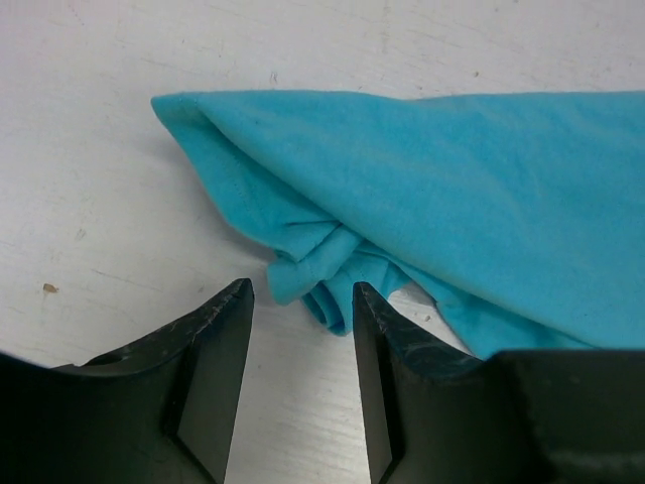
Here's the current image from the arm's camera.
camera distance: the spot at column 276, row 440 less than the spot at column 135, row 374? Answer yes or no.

no

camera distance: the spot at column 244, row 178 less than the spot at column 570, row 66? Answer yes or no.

yes

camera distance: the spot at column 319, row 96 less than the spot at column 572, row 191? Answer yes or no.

yes

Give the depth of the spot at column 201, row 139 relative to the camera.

17 centimeters

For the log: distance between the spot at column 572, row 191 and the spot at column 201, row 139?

19 centimeters

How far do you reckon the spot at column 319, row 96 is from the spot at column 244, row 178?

5 centimeters

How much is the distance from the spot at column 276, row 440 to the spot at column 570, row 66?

26 centimeters

